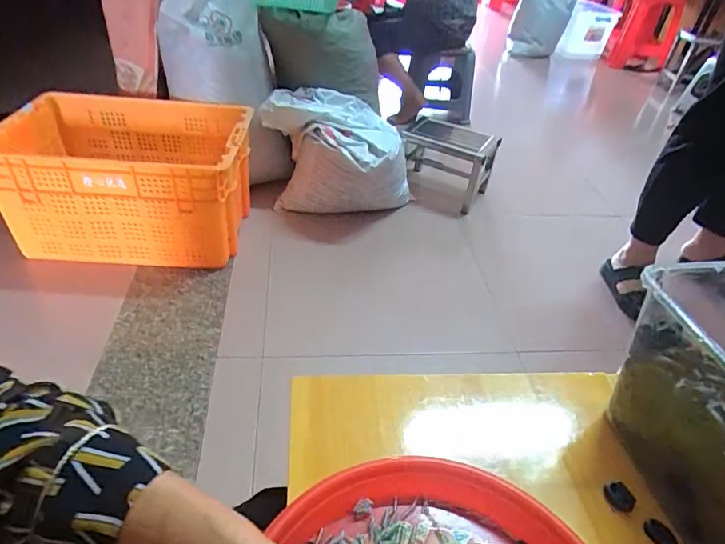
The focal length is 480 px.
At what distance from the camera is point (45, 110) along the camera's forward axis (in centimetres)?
133.7

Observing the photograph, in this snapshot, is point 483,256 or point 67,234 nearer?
point 67,234

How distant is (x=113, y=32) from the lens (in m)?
1.389

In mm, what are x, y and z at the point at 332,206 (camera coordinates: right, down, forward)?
(-97, -211, 1530)

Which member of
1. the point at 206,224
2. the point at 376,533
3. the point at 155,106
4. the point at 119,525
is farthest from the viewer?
the point at 155,106

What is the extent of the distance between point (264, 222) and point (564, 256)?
1.118 m

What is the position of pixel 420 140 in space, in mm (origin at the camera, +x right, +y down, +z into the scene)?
(204, -467, 1698)

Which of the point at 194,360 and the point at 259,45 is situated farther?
the point at 259,45

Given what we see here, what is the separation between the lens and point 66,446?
258 millimetres

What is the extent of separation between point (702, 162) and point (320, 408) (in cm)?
127.9

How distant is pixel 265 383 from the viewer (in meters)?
1.072

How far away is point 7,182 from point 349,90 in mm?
1008

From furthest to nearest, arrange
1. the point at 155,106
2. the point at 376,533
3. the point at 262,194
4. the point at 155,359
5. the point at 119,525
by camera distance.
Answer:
the point at 262,194, the point at 155,106, the point at 155,359, the point at 376,533, the point at 119,525

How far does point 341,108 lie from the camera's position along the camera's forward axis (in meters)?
1.535

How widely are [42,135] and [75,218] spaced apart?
323 millimetres

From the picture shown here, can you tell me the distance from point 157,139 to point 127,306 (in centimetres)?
52.4

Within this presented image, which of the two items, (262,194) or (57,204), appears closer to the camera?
(57,204)

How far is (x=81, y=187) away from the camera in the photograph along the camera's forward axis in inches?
43.64

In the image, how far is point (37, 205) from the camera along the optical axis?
113.5cm

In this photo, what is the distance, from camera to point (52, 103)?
1324 mm

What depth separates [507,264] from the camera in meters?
1.845

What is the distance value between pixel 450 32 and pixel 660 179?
4.136 feet

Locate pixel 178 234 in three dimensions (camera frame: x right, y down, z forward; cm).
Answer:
(-46.6, -9.6, 120.7)
